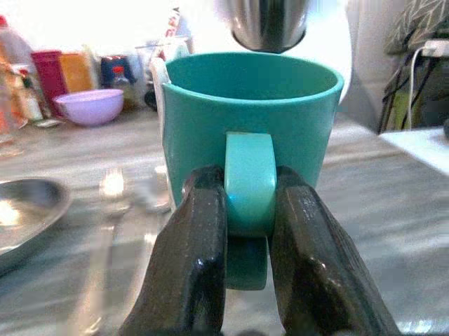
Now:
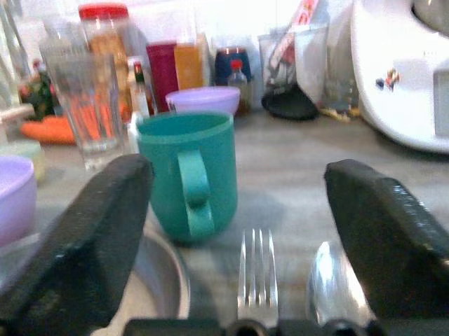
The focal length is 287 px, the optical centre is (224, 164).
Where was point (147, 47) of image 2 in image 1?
[32, 53]
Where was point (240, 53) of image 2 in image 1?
[122, 60]
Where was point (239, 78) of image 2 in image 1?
[122, 81]
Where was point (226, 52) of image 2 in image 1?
[110, 59]
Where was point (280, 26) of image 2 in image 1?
[153, 39]
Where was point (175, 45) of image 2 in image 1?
[59, 52]
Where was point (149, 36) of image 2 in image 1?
[33, 43]
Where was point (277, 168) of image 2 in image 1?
[149, 144]
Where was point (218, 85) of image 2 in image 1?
[104, 87]
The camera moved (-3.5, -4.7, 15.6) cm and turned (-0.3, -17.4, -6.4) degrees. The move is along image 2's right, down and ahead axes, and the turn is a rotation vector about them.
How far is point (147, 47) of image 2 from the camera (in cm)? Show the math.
In image 1: (32, 53)
Lens distortion: small
With the camera's turn undone = (32, 53) rotated by (0.3, 17.4, 6.4) degrees = (150, 52)
Parallax in y = 52 - 47 = 5 px, too small to triangulate
Depth ~ 61.5 cm
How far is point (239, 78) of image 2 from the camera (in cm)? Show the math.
In image 1: (122, 81)
Lens distortion: small
With the camera's turn undone = (122, 81) rotated by (0.3, 17.4, 6.4) degrees = (222, 78)
Parallax in x = 222 - 239 = -17 px
Pixels from centre = 222 - 224 = -2 px
Depth = (focal length * move right - pixels from centre * move ahead) / parallax = (287 * (-3.5) - (-2) * 15.6) / (-17) = (-1004.5 - (-31.2)) / (-17) = -973.3 / (-17) = 57.3 cm
